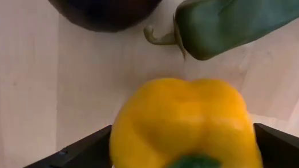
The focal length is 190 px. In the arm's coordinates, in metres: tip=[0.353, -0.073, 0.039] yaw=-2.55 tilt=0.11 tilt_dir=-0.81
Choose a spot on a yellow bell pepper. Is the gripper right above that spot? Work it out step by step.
Yellow bell pepper: at (185, 134)
Going straight down, the gripper lands at: (183, 134)
Gap right in the image ≈ -0.001 m
Gap up in the image ≈ 0.014 m
Image right, in the arm's axes = (cos(yaw), sin(yaw)) = (cos(-2.55), sin(-2.55)) = (-0.830, -0.558)
Image up, in the arm's axes = (-sin(yaw), cos(yaw)) = (0.558, -0.830)
Move = gap right × image right + gap up × image up = -0.001 × (-0.830, -0.558) + 0.014 × (0.558, -0.830) = (0.009, -0.011) m
Goal = tip + move = (0.353, -0.073) + (0.009, -0.011) = (0.362, -0.084) m
Distance to move = √(0.009² + (-0.011)²) = 0.014 m
Lined up (within 0.02 m)? 0.014 < 0.02, so yes
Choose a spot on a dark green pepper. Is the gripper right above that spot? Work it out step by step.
Dark green pepper: at (244, 23)
Going straight down, the gripper lands at: (183, 134)
Gap right in the image ≈ 0.031 m
Gap up in the image ≈ 0.062 m
Image right, in the arm's axes = (cos(yaw), sin(yaw)) = (cos(-2.55), sin(-2.55)) = (-0.830, -0.558)
Image up, in the arm's axes = (-sin(yaw), cos(yaw)) = (0.558, -0.830)
Move = gap right × image right + gap up × image up = 0.031 × (-0.830, -0.558) + 0.062 × (0.558, -0.830) = (0.009, -0.069) m
Goal = tip + move = (0.353, -0.073) + (0.009, -0.069) = (0.362, -0.142) m
Distance to move = √(0.009² + (-0.069)²) = 0.070 m
Lined up (within 0.02 m)? 0.070 ≥ 0.02, so no
